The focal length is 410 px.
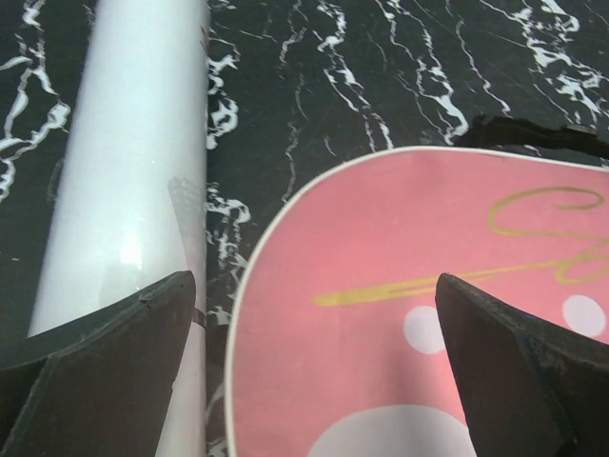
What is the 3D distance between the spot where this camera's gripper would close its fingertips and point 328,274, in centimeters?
3.7

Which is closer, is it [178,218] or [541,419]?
[541,419]

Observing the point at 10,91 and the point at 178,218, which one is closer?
the point at 178,218

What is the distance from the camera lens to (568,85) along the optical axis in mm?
292

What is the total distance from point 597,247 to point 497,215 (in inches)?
1.93

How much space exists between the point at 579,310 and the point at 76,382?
19.1cm

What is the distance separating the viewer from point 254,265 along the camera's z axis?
0.191m

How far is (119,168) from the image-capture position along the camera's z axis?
6.74 inches

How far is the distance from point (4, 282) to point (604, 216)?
308mm

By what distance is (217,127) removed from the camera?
0.875ft

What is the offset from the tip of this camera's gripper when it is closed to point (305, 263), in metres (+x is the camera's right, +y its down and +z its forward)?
(-0.003, -0.003, 0.039)

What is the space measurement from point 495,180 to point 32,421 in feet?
0.696

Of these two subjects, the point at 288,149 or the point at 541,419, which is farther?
the point at 288,149

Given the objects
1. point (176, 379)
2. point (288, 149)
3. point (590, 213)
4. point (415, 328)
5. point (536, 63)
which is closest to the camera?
point (176, 379)

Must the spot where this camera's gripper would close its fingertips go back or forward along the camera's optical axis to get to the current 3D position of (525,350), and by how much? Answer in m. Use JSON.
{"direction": "back", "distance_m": 0.066}

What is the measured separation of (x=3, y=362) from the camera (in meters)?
0.070

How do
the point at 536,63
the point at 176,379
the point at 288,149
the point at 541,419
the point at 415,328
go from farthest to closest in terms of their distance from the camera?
the point at 536,63, the point at 288,149, the point at 415,328, the point at 176,379, the point at 541,419

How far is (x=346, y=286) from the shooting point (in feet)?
0.597

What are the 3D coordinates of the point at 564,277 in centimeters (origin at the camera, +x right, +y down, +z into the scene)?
(12.0, 2.2, 18.3)

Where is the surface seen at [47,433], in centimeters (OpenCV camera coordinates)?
(-4.4, 3.5, 7.1)

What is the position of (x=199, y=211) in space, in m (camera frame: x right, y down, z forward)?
(-0.047, -0.007, 0.187)

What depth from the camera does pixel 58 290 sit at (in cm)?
15.0

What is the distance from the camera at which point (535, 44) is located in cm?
31.3

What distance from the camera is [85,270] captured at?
5.98 inches

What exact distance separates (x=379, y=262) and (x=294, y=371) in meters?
0.061

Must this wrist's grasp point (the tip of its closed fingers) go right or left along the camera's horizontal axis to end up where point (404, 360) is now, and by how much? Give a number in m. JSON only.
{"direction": "right", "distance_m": 0.037}

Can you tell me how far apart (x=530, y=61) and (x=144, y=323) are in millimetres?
325
